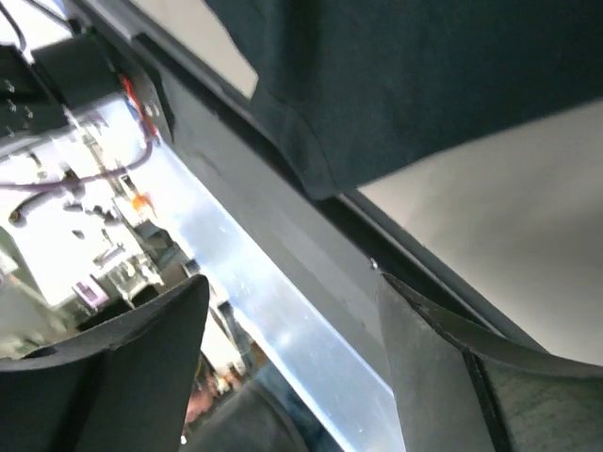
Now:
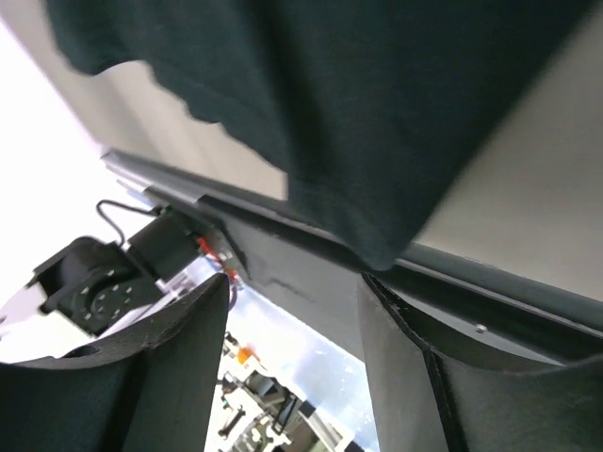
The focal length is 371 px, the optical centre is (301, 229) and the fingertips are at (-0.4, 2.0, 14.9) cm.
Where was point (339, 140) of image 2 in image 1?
[326, 74]
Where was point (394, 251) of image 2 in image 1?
[335, 189]
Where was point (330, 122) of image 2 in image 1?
[325, 54]
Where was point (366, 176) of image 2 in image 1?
[336, 121]
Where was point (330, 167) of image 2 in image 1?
[305, 93]
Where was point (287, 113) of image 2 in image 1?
[285, 27]
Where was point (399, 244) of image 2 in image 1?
[342, 187]
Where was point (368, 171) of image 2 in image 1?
[340, 118]
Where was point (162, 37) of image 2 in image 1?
out of view
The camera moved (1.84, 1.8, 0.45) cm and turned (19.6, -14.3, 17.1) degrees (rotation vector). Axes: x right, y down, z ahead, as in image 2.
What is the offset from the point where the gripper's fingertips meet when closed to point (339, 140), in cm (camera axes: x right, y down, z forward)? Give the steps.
Match in image 1: (326, 74)
Lens distortion: small
With the camera's turn undone = (326, 74) rotated by (-19.6, 14.3, -17.1) degrees = (389, 191)
Parallax in y = 191 − 140 = 51 px
Pixels from centre = 191 − 229 = -38 px
Depth = (focal length × move down − pixels from centre × move ahead) ÷ parallax = (371 × 1.8 − (-38) × 0.45) ÷ 51 = (667.8 − (-17.1)) ÷ 51 = 684.9 ÷ 51 = 13.4 cm
Right of the camera = (x − centre x) × depth ÷ focal length = (339 − 301) × 13.4 ÷ 371 = 1.4 cm
Down from the camera = (y − centre y) × depth ÷ focal length = (140 − 229) × 13.4 ÷ 371 = -3.2 cm
Offset = (right, down, depth) − fingertips = (1.4, -3.2, 13.4) − (-0.4, 2.0, 14.9) = (1.8, -5.2, -1.5) cm
Between the fingers? no
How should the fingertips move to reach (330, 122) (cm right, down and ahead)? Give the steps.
Match in image 1: (325, 54)
Lens distortion: small
With the camera's turn undone = (325, 54) rotated by (-19.6, 14.3, -17.1) degrees = (382, 175)
Parallax in y = 175 − 122 = 53 px
Pixels from centre = 175 − 229 = -54 px
Depth = (focal length × move down − pixels from centre × move ahead) ÷ parallax = (371 × 1.8 − (-54) × 0.45) ÷ 53 = (667.8 − (-24.3)) ÷ 53 = 692.1 ÷ 53 = 13.1 cm
Right of the camera = (x − centre x) × depth ÷ focal length = (330 − 301) × 13.1 ÷ 371 = 1.0 cm
Down from the camera = (y − centre y) × depth ÷ focal length = (122 − 229) × 13.1 ÷ 371 = -3.8 cm
Offset = (right, down, depth) − fingertips = (1.0, -3.8, 13.1) − (-0.4, 2.0, 14.9) = (1.4, -5.8, -1.8) cm
Between the fingers? no
